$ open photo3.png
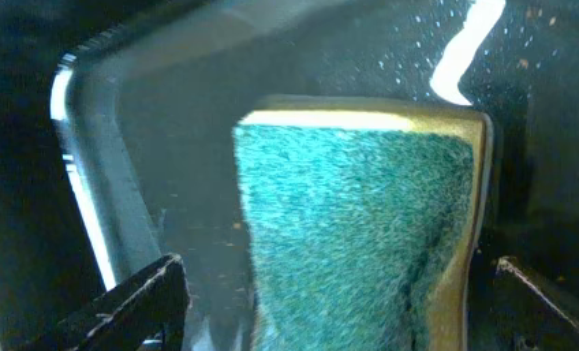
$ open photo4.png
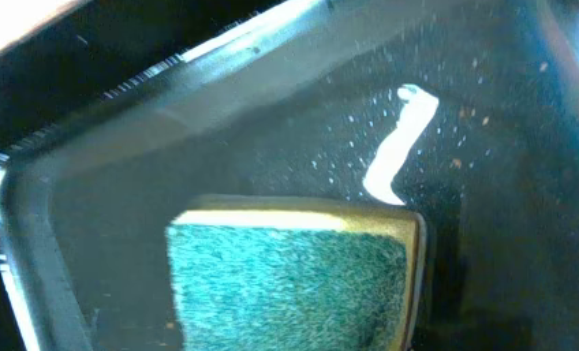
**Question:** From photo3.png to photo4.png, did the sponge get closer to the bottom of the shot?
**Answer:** Yes

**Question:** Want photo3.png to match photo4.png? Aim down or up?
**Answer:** Up

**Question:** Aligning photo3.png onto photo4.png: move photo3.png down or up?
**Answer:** Down

